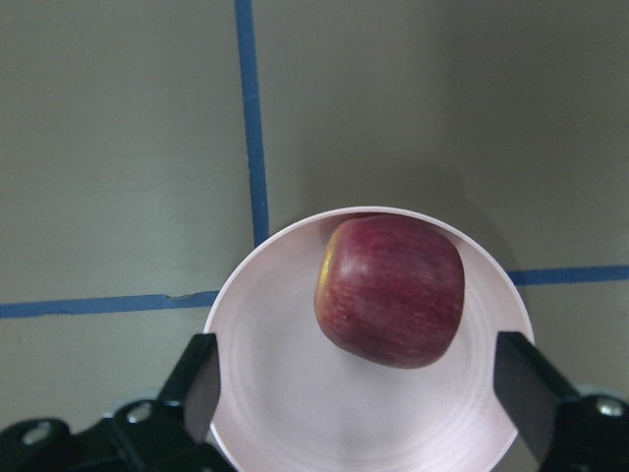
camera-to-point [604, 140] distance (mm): 279
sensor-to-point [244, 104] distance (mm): 273
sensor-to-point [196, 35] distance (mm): 267
